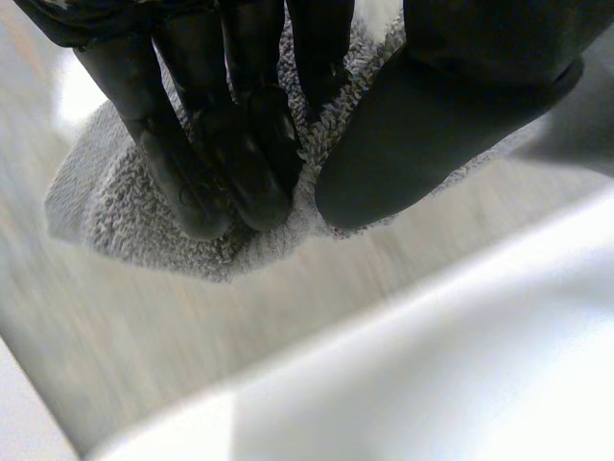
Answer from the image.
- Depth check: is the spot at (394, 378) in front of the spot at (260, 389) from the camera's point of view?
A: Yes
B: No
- A: Yes
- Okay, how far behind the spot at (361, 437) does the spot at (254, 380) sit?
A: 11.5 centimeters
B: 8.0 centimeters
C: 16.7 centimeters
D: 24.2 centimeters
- C: 16.7 centimeters
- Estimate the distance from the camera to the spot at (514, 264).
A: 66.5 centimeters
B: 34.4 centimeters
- A: 66.5 centimeters
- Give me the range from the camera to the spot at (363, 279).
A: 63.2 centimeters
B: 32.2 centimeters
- A: 63.2 centimeters
